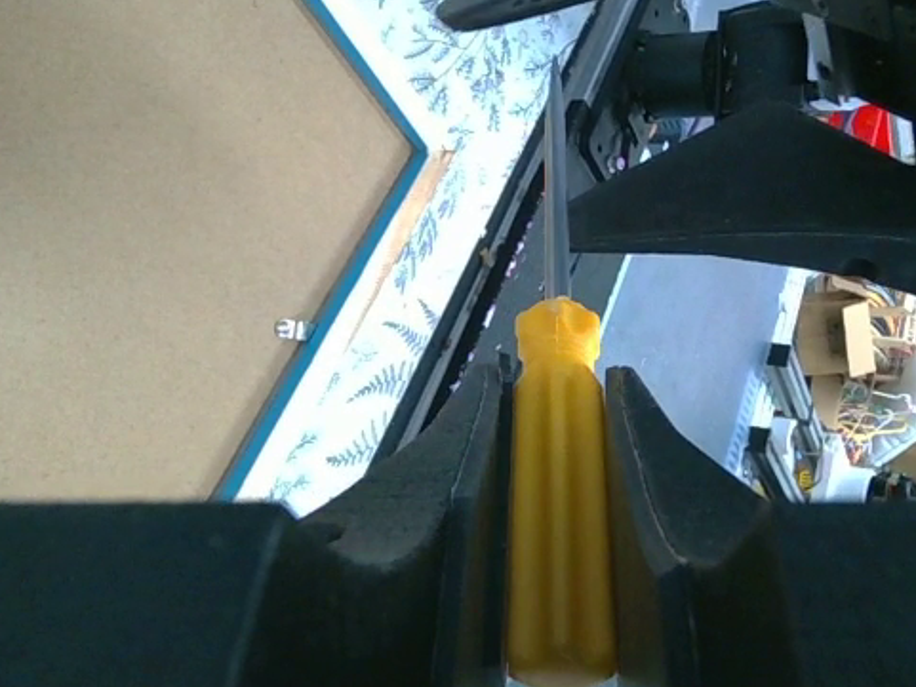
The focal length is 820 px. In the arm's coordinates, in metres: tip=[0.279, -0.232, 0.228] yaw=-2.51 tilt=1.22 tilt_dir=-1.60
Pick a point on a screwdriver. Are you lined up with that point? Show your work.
Screwdriver: pixel (558, 510)
Going straight down, the gripper lands at: (2, 317)
Gap right in the image: about -0.035 m, after correcting for the viewing angle (in raw pixels, the point is right of the landing spot)
Gap up in the image: about -0.011 m
Image right, in the arm's axes = (cos(yaw), sin(yaw)) = (cos(-2.51), sin(-2.51)) = (-0.807, -0.590)
Image up, in the arm's axes = (-sin(yaw), cos(yaw)) = (0.590, -0.807)
Move = gap right * image right + gap up * image up = -0.035 * (-0.807, -0.590) + (-0.011) * (0.590, -0.807) = (0.022, 0.030) m
Goal = tip + move = (0.279, -0.232) + (0.022, 0.030) = (0.301, -0.202) m
Distance to move = sqrt(0.022^2 + 0.030^2) = 0.037 m
Lined up (within 0.02 m)? 0.037 >= 0.02, so no
